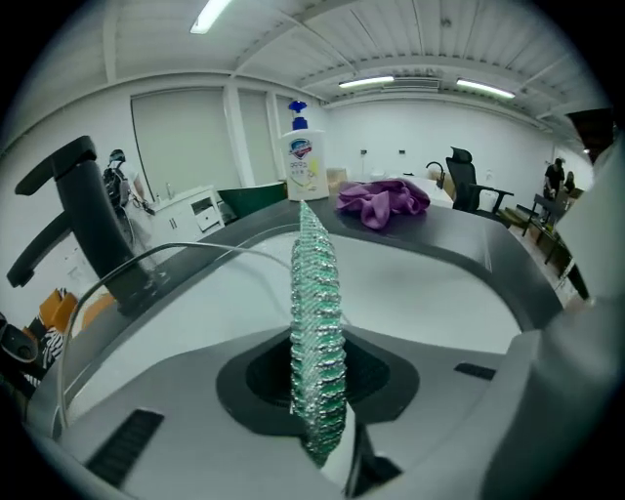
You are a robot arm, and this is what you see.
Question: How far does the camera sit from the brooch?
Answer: I can't spot any brooch.

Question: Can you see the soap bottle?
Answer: Yes.

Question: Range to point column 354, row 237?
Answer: About 17.6 centimetres.

